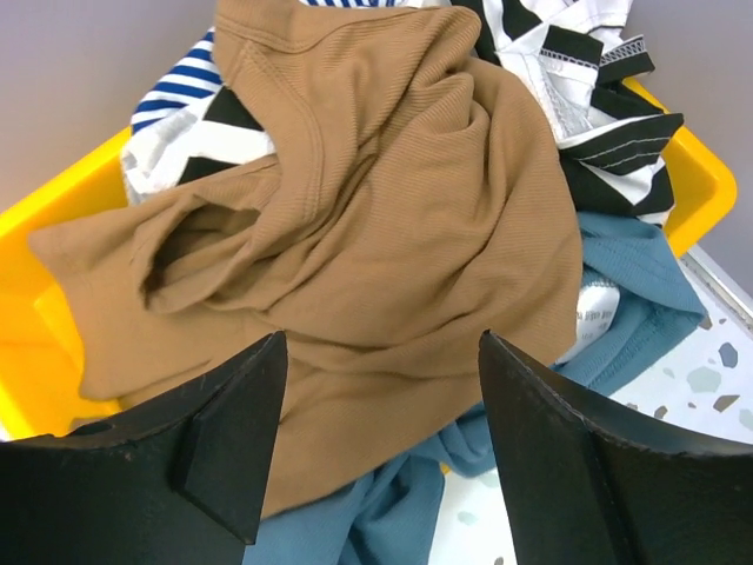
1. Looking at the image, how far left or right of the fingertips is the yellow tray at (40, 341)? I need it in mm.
left 197 mm
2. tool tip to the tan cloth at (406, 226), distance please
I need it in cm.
approximately 5.9 cm
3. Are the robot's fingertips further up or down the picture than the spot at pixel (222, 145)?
down
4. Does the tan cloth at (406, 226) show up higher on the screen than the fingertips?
yes
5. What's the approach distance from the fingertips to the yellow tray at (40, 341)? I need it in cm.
approximately 6.3 cm
